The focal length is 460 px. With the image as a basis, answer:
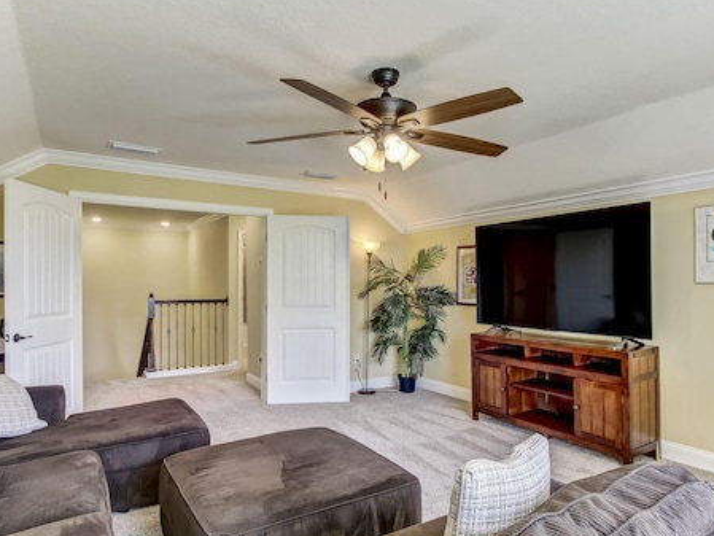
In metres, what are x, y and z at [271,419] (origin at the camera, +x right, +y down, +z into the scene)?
(-0.83, 1.48, 4.51)

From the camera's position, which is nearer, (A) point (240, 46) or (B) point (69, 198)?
(A) point (240, 46)

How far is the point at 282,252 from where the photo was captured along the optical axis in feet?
17.1

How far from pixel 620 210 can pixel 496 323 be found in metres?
1.61

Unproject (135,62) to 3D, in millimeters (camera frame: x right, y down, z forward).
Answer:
(-1179, -1096, 2575)

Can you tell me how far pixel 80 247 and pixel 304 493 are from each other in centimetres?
358

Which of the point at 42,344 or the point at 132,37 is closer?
the point at 132,37

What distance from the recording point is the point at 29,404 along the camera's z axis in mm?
2841

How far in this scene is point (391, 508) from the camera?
6.57 feet

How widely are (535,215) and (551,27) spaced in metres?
2.57

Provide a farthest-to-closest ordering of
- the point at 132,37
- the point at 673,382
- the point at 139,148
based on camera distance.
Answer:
the point at 139,148
the point at 673,382
the point at 132,37

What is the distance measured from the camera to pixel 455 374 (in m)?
5.40

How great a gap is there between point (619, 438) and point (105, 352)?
7946 millimetres

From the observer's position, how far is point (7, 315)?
3.52 m

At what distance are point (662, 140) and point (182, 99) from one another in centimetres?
325

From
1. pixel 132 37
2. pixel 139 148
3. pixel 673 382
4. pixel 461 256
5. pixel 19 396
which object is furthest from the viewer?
pixel 461 256

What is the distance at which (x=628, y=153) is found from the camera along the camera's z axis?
3405 millimetres

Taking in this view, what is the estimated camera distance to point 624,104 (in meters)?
2.99

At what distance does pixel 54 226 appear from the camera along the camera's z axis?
160 inches

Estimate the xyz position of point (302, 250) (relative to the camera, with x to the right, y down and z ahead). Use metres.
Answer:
(-0.60, -0.19, 5.28)

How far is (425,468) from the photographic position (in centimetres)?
324

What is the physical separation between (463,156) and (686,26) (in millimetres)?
2223

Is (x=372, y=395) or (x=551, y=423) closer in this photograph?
(x=551, y=423)
